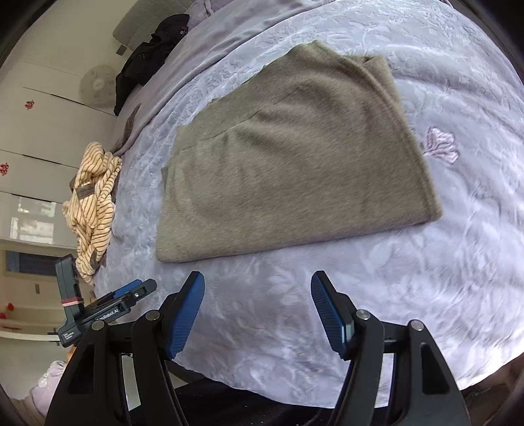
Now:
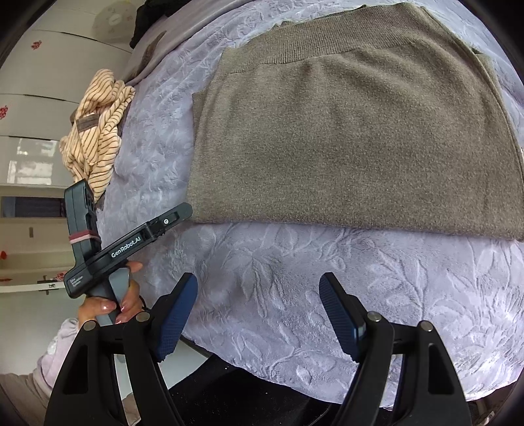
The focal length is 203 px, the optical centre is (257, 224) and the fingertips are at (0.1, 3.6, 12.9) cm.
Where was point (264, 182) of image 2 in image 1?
[205, 229]
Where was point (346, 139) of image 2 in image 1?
[247, 189]
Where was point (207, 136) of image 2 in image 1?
[171, 199]
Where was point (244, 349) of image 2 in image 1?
[215, 361]
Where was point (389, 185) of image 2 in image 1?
[276, 215]
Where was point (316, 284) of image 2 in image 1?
[239, 296]
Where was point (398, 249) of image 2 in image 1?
[288, 261]
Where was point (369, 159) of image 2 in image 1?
[262, 199]
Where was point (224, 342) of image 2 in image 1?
[202, 359]
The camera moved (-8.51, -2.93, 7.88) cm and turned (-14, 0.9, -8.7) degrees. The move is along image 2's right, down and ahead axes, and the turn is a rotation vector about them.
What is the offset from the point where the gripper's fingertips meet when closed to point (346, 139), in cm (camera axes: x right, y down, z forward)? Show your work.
Same point in image 1: (247, 189)
Lens distortion: too large to triangulate
Depth: about 15.7 cm
Right of the camera: about 8.0 cm
Down from the camera: about -7.5 cm
From the fingertips = (right, down, depth) - fingertips = (8.0, -7.5, 15.7) - (0.1, 3.6, 12.9) = (7.9, -11.1, 2.8) cm
Is that point where the fingertips would close? no
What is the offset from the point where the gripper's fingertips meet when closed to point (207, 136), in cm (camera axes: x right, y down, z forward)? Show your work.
Same point in image 1: (171, 199)
Lens distortion: too large to triangulate
Depth: about 23.9 cm
Right of the camera: about -6.4 cm
Down from the camera: about -11.3 cm
From the fingertips = (right, down, depth) - fingertips = (-6.4, -11.3, 23.9) - (0.1, 3.6, 12.9) = (-6.5, -14.9, 11.0) cm
Is that point where the fingertips would close? no
